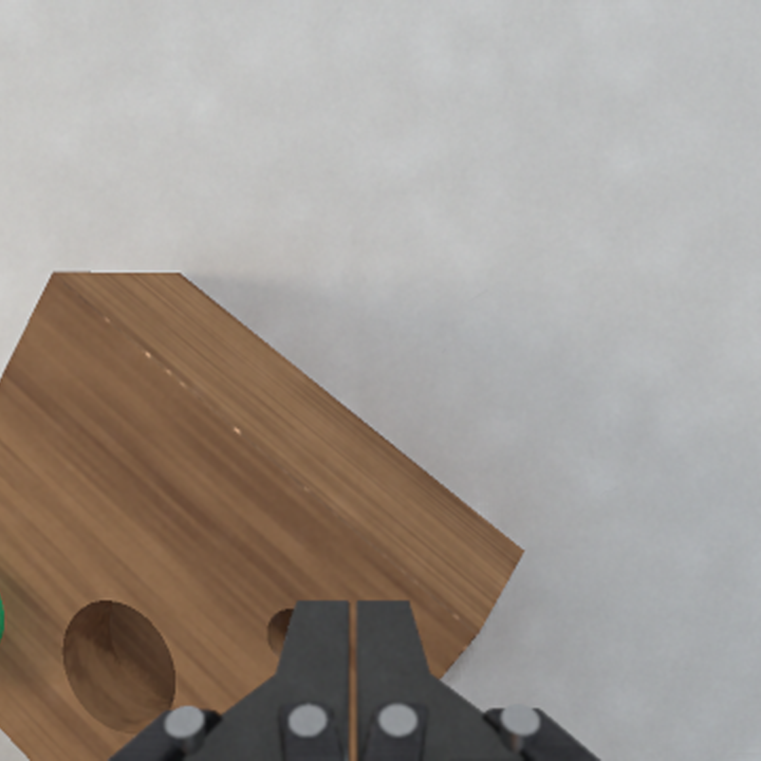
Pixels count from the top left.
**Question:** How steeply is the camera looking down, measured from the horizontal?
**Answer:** Roughly 68°

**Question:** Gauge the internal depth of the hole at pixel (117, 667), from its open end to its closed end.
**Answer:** Roughly 1.9 centimeters

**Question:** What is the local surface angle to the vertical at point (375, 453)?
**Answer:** Roughly 0°

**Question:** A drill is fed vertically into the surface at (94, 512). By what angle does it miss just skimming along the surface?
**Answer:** Roughly 90°

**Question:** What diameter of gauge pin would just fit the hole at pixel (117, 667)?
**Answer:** Roughly 3.6 centimeters

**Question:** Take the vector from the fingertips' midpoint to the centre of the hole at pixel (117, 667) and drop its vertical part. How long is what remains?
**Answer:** Roughly 9.5 centimeters

